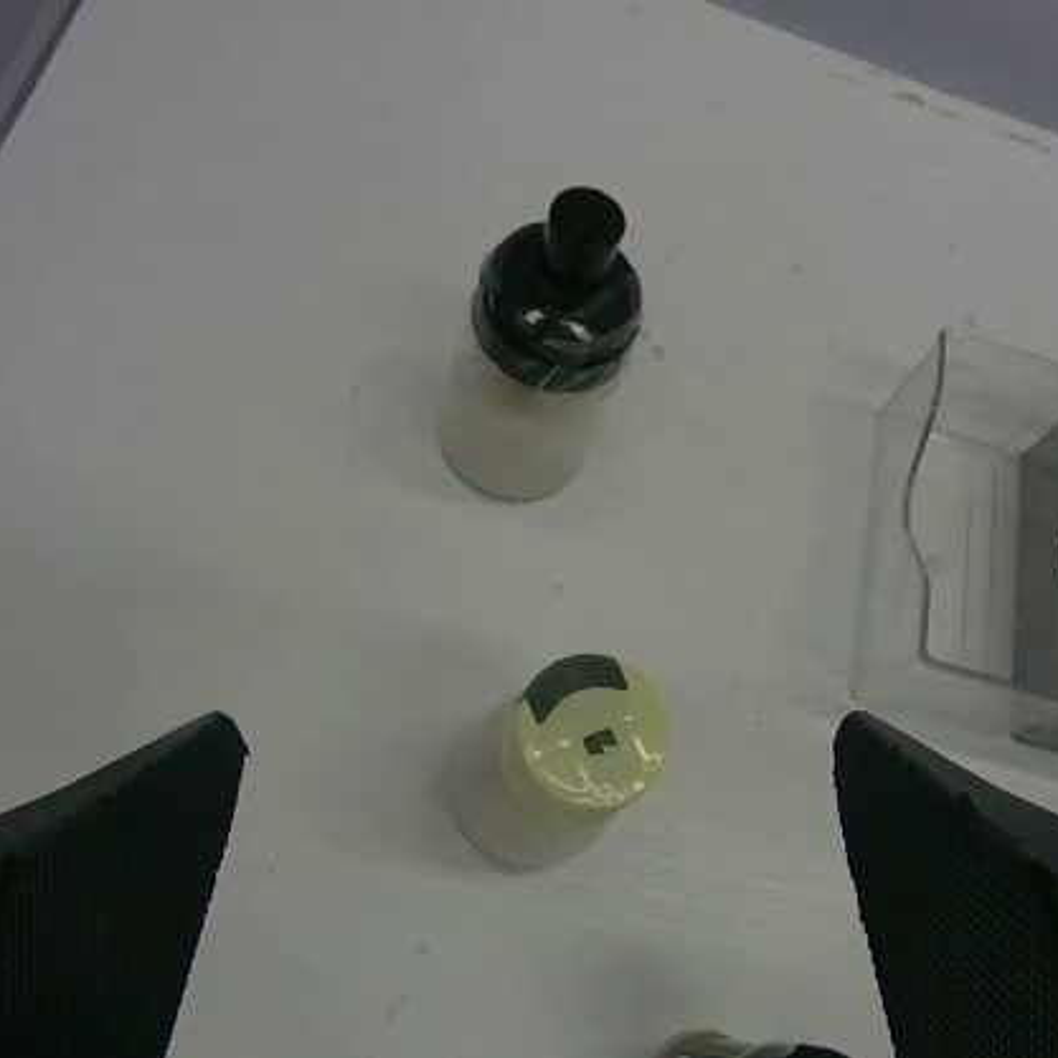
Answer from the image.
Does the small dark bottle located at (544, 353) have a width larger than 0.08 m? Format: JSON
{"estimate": false}
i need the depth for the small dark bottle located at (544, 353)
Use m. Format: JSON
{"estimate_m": 0.324}
